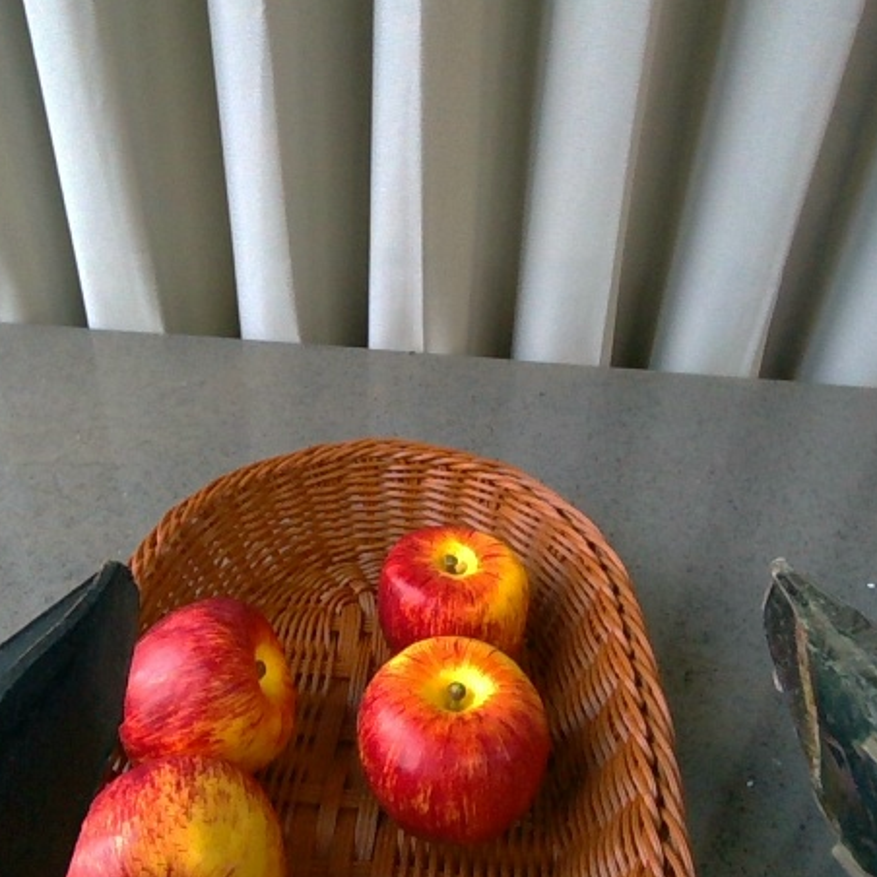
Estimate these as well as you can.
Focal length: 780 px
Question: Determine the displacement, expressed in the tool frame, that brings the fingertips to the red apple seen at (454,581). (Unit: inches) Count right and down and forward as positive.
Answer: [1, 6, 7]

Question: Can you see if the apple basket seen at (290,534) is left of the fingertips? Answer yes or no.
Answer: Yes

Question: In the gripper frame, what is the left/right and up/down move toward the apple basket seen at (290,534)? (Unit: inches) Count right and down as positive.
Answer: [-2, 8]

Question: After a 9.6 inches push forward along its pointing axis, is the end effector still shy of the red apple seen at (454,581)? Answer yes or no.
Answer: No

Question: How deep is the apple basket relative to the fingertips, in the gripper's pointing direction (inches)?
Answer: 11

